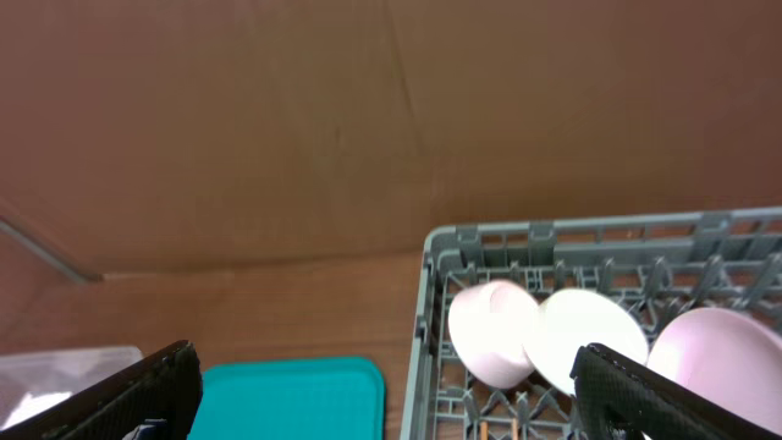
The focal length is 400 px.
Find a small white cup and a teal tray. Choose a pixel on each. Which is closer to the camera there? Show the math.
Small white cup: pixel (493, 315), depth ~ 41.1 cm
Teal tray: pixel (286, 399), depth ~ 53.7 cm
Comparison: 41.1 < 53.7
Answer: small white cup
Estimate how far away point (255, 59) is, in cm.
44.3
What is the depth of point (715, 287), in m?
0.471
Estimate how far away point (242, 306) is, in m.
0.680
